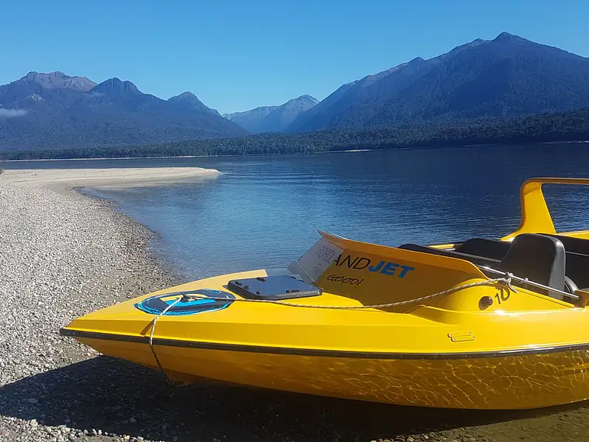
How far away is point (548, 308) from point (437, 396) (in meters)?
1.15

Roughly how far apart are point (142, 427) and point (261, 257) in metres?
9.73

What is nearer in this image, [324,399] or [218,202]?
[324,399]

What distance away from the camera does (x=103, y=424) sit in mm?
4478

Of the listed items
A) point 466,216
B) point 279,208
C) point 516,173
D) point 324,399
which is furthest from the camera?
point 516,173

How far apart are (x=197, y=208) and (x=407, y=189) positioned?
1451 centimetres

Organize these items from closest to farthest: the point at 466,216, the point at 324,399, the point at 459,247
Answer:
the point at 324,399 < the point at 459,247 < the point at 466,216

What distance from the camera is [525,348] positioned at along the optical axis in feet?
14.2

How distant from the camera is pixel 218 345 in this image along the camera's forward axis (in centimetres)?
410

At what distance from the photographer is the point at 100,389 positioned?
510 centimetres

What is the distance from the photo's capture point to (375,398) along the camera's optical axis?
14.7 feet

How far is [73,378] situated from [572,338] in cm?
441

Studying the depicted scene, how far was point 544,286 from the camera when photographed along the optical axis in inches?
186

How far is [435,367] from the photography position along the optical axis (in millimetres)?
4170

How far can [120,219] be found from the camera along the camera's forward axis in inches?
834

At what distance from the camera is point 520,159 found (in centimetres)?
6044

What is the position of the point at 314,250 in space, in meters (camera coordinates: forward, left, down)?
(6.07, -0.21, 0.32)

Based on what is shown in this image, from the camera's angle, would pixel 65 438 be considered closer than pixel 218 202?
Yes

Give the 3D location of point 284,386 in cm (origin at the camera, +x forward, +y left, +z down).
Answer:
(438, 8, 130)

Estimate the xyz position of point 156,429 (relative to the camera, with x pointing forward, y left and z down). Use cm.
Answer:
(450, 113, 170)

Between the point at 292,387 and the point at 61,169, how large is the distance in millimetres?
70798

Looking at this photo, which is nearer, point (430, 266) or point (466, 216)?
point (430, 266)

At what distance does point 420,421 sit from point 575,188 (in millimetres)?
33811
